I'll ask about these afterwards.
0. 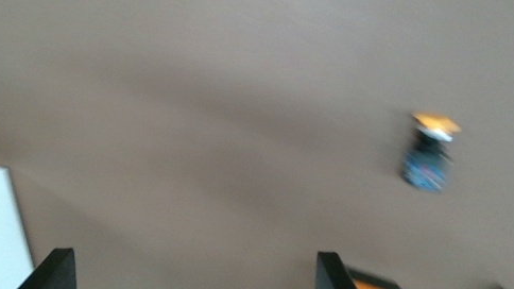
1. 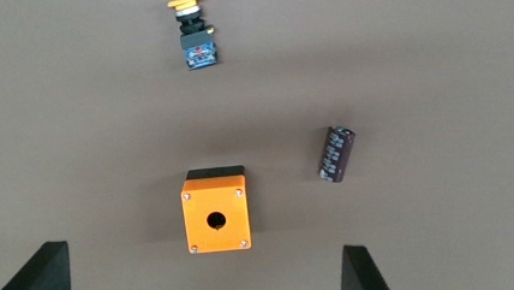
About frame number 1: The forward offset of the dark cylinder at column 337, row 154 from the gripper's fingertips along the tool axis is 14.7in.
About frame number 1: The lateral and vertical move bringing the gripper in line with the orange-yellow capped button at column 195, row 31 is 1.4in left and 3.1in up.
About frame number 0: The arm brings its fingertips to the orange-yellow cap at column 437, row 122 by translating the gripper 9.5in right, 0.6in up and 11.0in forward.
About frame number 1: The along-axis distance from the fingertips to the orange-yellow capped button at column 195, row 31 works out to 14.2in.
